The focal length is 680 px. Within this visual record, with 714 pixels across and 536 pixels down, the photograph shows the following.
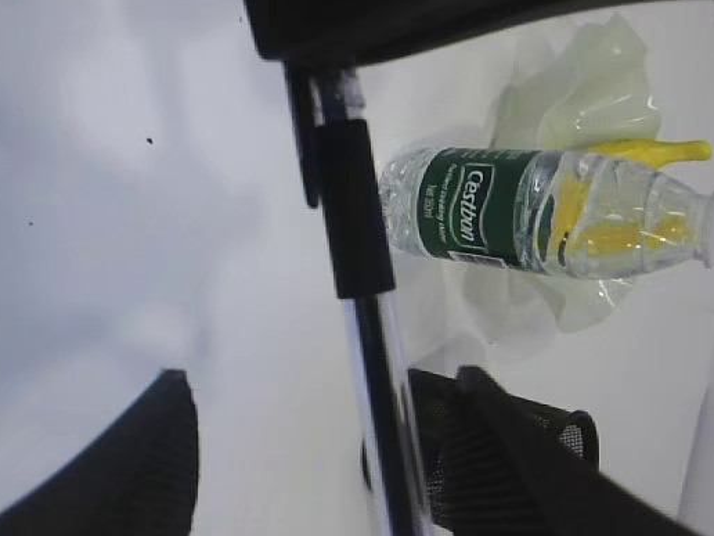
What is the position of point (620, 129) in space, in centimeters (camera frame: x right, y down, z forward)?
(21.5, -11.3, 56.5)

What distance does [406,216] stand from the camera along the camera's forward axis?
36.8 cm

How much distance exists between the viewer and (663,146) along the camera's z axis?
0.555 metres

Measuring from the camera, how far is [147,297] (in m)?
0.269

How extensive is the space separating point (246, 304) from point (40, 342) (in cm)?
9.7

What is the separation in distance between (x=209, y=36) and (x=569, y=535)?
0.256 metres

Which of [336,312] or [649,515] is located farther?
[336,312]

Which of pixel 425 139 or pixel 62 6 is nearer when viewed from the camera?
pixel 62 6

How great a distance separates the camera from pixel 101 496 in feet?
0.256

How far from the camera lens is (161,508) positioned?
0.311 ft

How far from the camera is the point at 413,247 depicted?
38.1cm

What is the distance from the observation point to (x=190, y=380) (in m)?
0.290

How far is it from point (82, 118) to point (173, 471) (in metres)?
0.178

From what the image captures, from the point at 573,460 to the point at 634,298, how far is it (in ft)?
2.438

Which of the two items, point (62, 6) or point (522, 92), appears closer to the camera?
point (62, 6)

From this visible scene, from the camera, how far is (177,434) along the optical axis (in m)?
0.102

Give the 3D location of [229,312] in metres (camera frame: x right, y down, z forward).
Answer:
(-0.058, 0.020, 0.304)
